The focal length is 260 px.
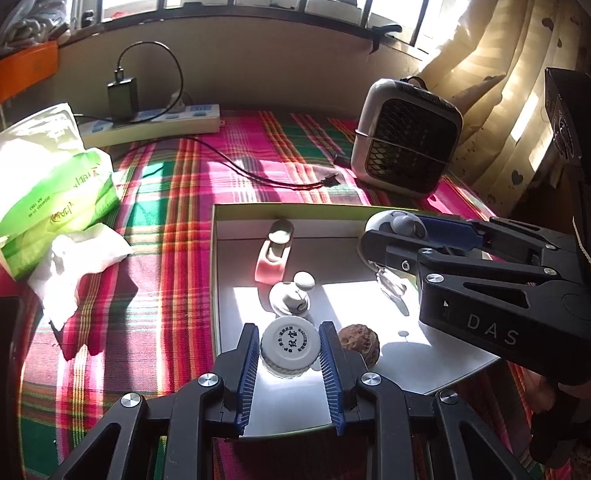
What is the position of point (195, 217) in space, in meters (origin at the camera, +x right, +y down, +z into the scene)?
(-0.086, -0.020, 0.213)

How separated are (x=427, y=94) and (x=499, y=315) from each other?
0.846 ft

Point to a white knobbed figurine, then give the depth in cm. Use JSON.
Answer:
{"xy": [290, 298], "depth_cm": 15.1}

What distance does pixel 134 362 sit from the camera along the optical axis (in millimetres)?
120

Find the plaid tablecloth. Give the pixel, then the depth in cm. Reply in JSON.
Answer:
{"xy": [152, 246], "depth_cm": 18.3}

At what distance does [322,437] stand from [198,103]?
571 millimetres

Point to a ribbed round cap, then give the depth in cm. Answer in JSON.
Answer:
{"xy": [290, 348], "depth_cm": 10.5}

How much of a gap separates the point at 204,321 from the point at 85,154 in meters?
0.202

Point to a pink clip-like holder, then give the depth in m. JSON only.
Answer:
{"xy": [272, 260], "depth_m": 0.167}

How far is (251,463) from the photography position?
9.5 centimetres

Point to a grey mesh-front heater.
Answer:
(406,138)

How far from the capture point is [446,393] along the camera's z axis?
6.2cm

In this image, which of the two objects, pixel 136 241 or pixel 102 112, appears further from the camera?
pixel 102 112

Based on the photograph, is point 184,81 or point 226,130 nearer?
point 226,130

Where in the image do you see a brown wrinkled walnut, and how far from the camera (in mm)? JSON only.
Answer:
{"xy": [358, 341], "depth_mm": 131}

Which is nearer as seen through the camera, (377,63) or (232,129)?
(232,129)

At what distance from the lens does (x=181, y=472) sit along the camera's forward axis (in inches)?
1.39

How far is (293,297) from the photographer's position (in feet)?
0.497

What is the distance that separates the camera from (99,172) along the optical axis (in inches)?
7.17

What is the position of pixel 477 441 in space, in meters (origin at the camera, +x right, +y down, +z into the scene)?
(0.051, 0.053, 0.041)

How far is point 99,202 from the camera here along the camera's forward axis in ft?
0.587

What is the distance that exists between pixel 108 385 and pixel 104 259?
9.2cm

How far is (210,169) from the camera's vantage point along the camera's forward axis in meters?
0.272
